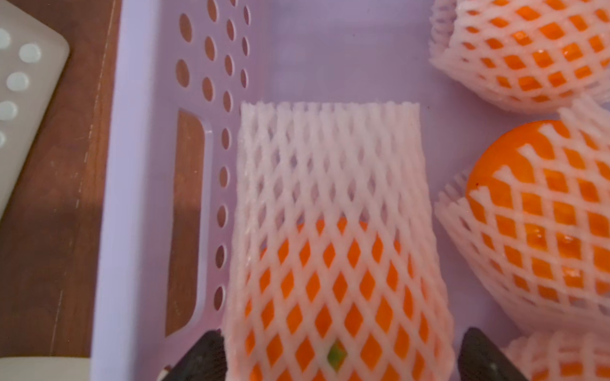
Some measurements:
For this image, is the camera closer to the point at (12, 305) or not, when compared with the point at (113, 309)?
no

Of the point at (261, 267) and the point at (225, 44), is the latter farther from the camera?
yes

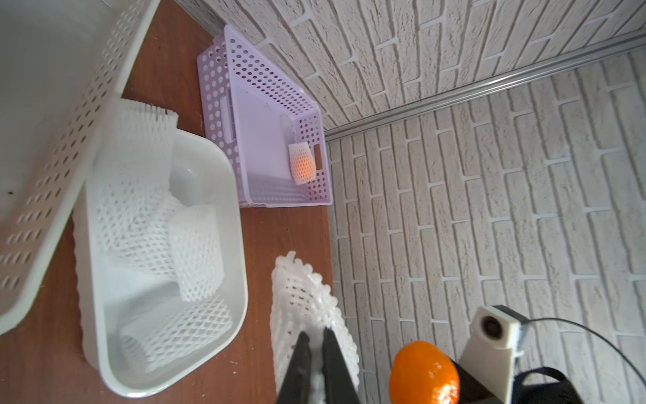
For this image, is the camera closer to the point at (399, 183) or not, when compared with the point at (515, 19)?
no

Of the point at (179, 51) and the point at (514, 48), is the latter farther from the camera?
yes

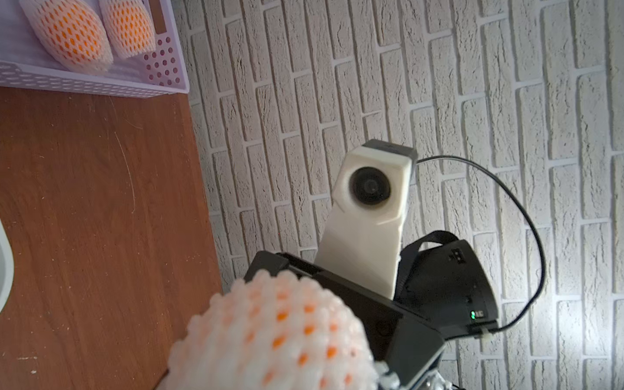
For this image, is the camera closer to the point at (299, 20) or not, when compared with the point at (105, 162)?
no

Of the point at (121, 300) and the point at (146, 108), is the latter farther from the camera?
yes

